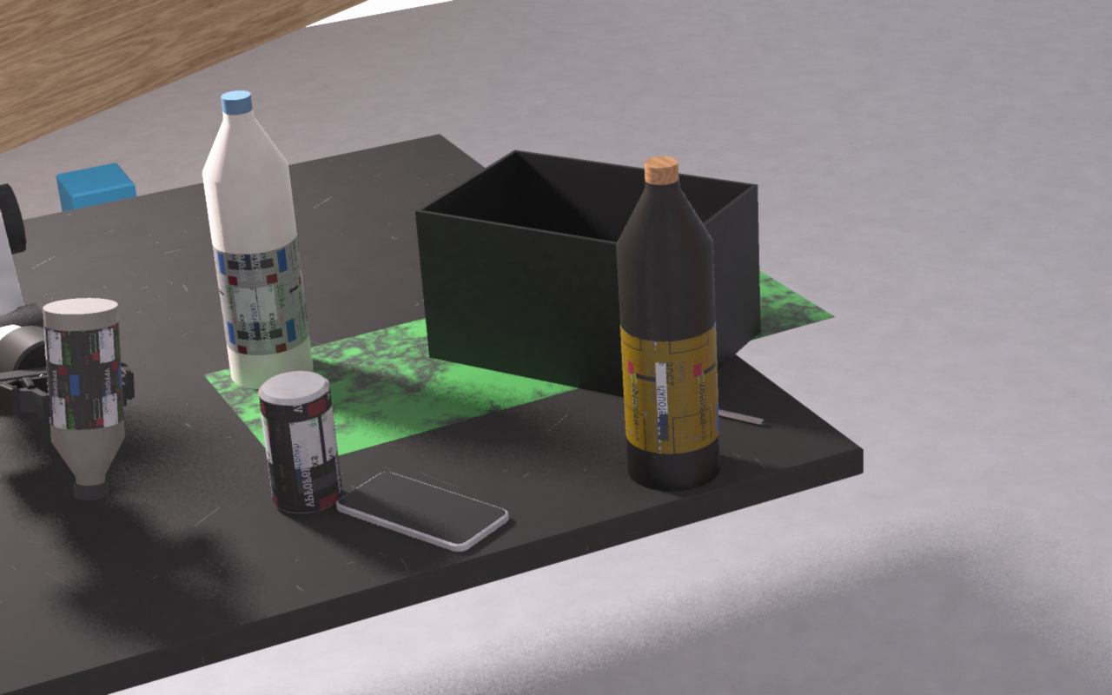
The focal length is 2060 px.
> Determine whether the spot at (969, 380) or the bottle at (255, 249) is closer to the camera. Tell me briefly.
The bottle at (255, 249) is closest.
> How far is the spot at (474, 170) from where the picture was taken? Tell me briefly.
Depth: 275 cm.
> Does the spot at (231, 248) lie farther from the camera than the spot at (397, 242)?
no
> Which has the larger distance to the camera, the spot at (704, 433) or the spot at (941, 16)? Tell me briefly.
That would be the spot at (941, 16).
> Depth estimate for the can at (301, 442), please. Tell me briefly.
I'd say 190 cm.
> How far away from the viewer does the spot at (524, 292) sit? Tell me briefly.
About 213 cm from the camera.
